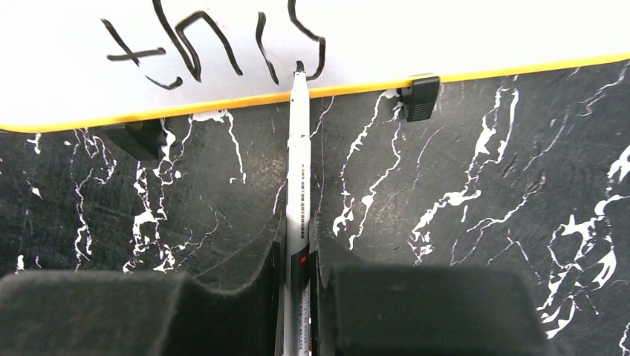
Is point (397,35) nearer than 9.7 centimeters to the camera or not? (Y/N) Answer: N
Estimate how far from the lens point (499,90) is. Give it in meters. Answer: 0.186 meters
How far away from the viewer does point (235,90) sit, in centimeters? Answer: 15.7 centimeters
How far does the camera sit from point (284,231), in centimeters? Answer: 12.5 centimeters
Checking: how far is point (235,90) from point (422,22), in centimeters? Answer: 8.9 centimeters
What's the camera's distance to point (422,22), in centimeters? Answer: 12.6 centimeters
